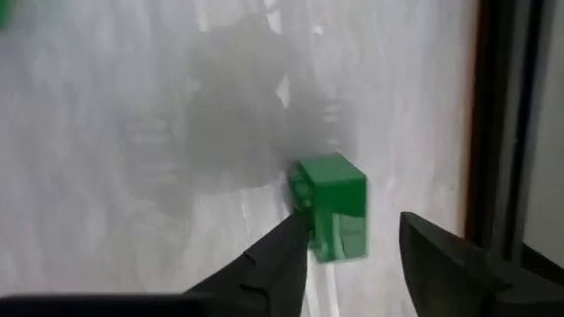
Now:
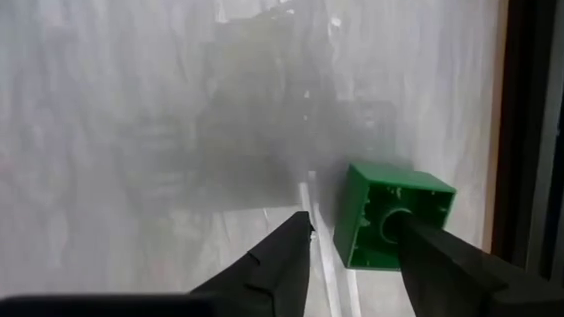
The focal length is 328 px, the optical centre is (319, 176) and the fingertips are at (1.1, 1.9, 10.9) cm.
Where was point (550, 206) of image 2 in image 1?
[510, 205]
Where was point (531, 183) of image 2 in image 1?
[495, 185]
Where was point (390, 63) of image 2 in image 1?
[368, 71]
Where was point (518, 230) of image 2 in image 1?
[485, 225]
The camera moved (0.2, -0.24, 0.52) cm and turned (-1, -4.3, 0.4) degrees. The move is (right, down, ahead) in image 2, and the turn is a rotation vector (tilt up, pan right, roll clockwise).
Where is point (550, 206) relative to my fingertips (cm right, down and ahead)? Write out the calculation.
Match in image 1: (510, 205)
Lens distortion: small
With the camera's turn undone = (510, 205) rotated by (1, 4.3, -0.4) degrees = (544, 199)
Parallax in y = 199 - 206 = -7 px, too small to triangulate
Depth ~ 13.4 cm
Right of the camera ~ 9.6 cm
Down from the camera ~ 1.2 cm
Offset = (right, down, depth) - fingertips = (9.6, 1.2, 13.4) - (1.1, 1.9, 10.9) = (8.5, -0.7, 2.5) cm
Would the fingertips close on that exact spot? no
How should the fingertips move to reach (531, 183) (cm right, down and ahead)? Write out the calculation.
Match in image 1: (495, 185)
Lens distortion: small
With the camera's turn undone = (495, 185) rotated by (1, 4.3, -0.4) degrees = (528, 178)
Parallax in y = 178 - 183 = -5 px, too small to triangulate
Depth ~ 13.0 cm
Right of the camera = (x - centre x) * depth / focal length = (531 - 319) * 13.0 / 328 = 8.4 cm
Down from the camera = (y - centre y) * depth / focal length = (183 - 176) * 13.0 / 328 = 0.3 cm
Offset = (right, down, depth) - fingertips = (8.4, 0.3, 13.0) - (1.1, 1.9, 10.9) = (7.3, -1.6, 2.1) cm
Would the fingertips close on that exact spot? no
